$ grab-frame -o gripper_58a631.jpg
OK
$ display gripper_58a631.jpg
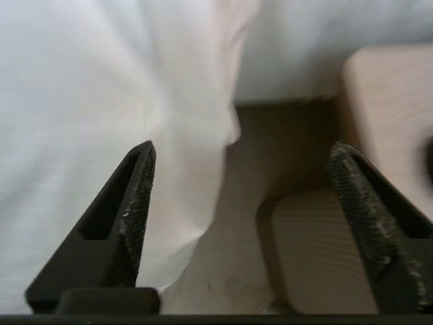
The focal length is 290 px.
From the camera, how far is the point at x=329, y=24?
The depth is 224 mm.

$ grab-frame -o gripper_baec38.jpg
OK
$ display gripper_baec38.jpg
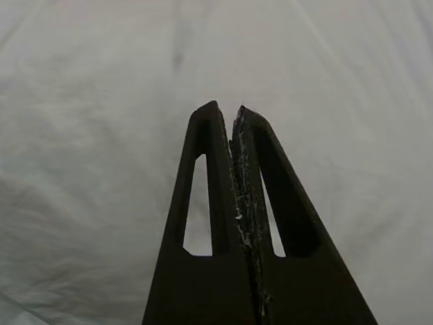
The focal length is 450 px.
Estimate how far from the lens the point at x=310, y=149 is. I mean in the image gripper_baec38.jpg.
About 396 mm from the camera.

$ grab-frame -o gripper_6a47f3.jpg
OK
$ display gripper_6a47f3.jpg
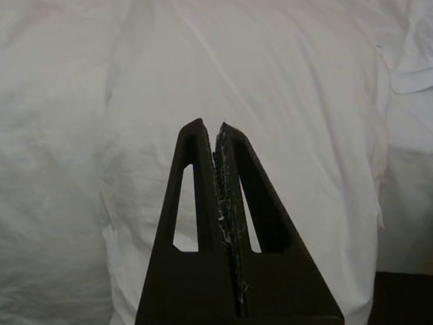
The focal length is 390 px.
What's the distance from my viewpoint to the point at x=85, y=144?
Roughly 445 mm from the viewpoint.

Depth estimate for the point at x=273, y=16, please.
It's 521 mm away.

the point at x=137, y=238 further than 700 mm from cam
Nope

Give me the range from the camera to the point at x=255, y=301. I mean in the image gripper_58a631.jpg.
That's 726 mm.

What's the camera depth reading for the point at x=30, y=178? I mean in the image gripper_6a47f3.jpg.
Roughly 451 mm from the viewpoint.

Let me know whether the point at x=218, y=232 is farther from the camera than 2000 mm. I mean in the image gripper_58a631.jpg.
Nope

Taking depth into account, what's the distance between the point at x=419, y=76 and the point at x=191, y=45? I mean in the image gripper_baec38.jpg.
The distance is about 214 mm.

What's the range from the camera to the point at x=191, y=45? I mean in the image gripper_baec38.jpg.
The camera is 425 mm from the point at x=191, y=45.

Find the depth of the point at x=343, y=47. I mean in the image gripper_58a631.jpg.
Around 251 mm.

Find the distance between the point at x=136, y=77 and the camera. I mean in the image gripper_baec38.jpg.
That's 449 mm.

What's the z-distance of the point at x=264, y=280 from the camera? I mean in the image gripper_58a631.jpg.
733 mm from the camera.

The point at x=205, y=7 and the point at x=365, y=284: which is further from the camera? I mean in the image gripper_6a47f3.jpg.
the point at x=205, y=7

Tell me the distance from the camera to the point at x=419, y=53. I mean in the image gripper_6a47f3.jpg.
The point at x=419, y=53 sits about 574 mm away.

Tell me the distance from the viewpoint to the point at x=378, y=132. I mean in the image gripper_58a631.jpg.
215 mm.

